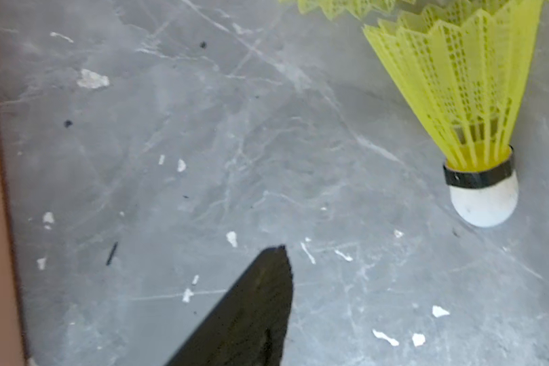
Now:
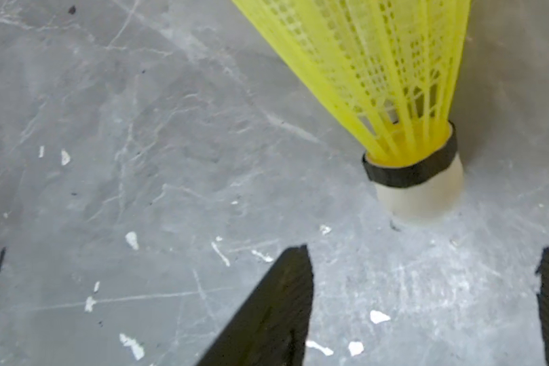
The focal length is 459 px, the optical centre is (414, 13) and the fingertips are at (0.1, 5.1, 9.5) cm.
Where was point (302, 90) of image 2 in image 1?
[387, 117]
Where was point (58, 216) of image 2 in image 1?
[169, 216]
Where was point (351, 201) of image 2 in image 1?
[421, 210]
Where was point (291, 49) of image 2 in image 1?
[399, 78]
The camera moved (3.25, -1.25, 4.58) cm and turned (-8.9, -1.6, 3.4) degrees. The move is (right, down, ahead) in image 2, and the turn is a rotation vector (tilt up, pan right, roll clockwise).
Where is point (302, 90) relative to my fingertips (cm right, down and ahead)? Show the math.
Same point in image 1: (387, 117)
Lens distortion: small
Corrected for the turn = (387, 117) rotated by (8.9, 1.6, -3.4) degrees = (404, 45)
Shift in x = 404 - 302 = 102 px
Pixels from centre = 404 - 414 = -10 px
Depth = (focal length * move right - pixels from centre * move ahead) / shift = (459 * 3.25 - (-10) * 4.58) / 102 = (1491.75 - (-45.8)) / 102 = 1537.55 / 102 = 15.1 cm
Right of the camera = (x - centre x) * depth / focal length = (302 - 414) * 15.1 / 459 = -3.7 cm
Down from the camera = (y - centre y) * depth / focal length = (90 - 13) * 15.1 / 459 = 2.5 cm
From the fingertips = (right, down, depth) - fingertips = (-3.7, 2.5, 15.1) - (0.1, 5.1, 9.5) = (-3.8, -2.6, 5.6) cm
Between the fingers? no
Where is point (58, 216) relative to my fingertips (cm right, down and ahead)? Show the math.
Same point in image 1: (169, 216)
Lens distortion: small
Corrected for the turn = (169, 216) rotated by (8.9, 1.6, -3.4) degrees = (208, 146)
Shift in x = 208 - 58 = 150 px
Pixels from centre = 208 - 414 = -206 px
Depth = (focal length * move right - pixels from centre * move ahead) / shift = (459 * 3.25 - (-206) * 4.58) / 150 = (1491.75 - (-943.48)) / 150 = 2435.23 / 150 = 16.2 cm
Right of the camera ~ -12.6 cm
Down from the camera ~ 6.7 cm
From the fingertips = (right, down, depth) - fingertips = (-12.6, 6.7, 16.2) - (0.1, 5.1, 9.5) = (-12.7, 1.6, 6.7) cm
Between the fingers? no
